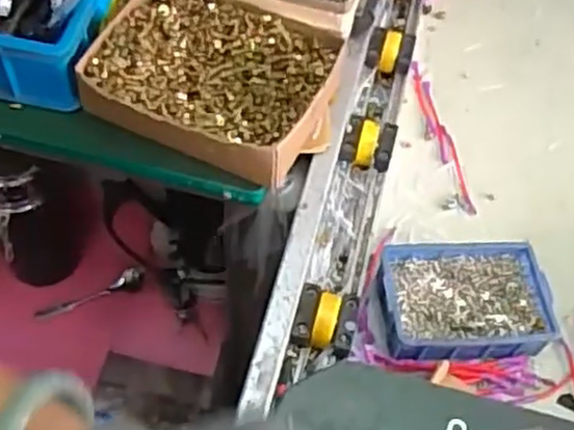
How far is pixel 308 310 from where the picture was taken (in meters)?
0.622

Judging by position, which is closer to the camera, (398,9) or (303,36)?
(303,36)

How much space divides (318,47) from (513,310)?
1.002 feet

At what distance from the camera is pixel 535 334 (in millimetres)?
630

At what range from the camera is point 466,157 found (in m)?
0.806

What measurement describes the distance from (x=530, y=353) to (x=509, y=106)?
1.044ft

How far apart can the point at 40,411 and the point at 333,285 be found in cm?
35.0

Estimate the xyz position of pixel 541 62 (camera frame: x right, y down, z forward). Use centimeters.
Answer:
(31.9, -19.2, 91.2)

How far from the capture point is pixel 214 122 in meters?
0.641

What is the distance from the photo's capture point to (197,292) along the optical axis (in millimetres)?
999

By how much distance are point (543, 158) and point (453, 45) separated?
0.197m

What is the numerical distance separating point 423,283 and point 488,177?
0.185 meters

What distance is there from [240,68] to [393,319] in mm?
279

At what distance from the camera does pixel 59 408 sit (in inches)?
13.91

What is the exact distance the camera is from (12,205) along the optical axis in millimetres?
856

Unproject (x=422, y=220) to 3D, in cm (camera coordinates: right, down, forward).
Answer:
(13.9, 0.5, 75.0)

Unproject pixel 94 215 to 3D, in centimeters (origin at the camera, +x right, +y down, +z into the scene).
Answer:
(-26.6, 0.0, 100.0)

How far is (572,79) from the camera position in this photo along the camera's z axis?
900 mm

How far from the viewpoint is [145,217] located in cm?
98.5
